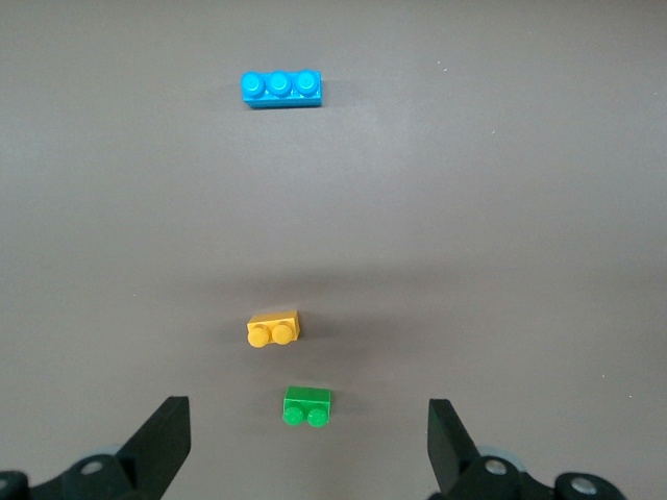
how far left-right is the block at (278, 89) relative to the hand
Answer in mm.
It comes to 57 mm left.
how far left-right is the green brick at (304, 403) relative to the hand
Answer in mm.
It comes to 33 mm left.
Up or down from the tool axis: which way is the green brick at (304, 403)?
The gripper should go down.
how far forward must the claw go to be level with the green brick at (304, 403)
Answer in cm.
Looks like 36.2 cm.
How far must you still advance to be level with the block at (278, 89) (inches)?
12.6 in from the fingertips.
